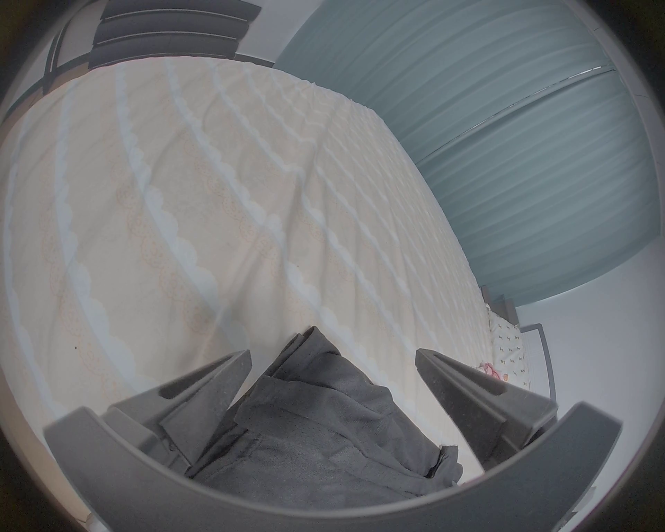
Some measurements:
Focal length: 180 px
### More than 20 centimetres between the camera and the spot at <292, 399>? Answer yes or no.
no

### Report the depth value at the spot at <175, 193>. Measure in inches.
4.5 inches

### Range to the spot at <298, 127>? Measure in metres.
0.266 metres

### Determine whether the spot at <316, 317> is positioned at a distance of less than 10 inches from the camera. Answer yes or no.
yes

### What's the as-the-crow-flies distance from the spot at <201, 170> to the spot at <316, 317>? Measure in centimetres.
18.2 centimetres

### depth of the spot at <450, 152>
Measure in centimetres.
100.2 centimetres

